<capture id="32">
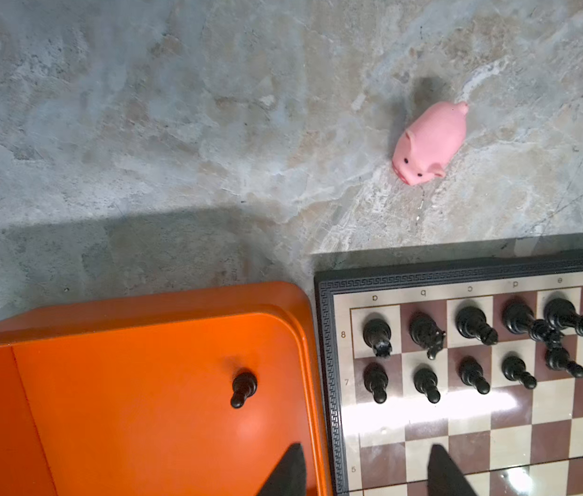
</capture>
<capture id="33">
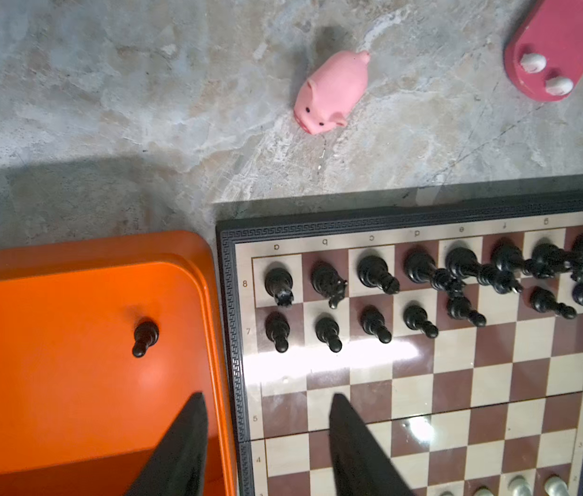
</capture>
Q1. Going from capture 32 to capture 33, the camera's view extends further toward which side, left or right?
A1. Right.

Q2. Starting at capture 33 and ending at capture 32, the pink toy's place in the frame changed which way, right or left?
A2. Right.

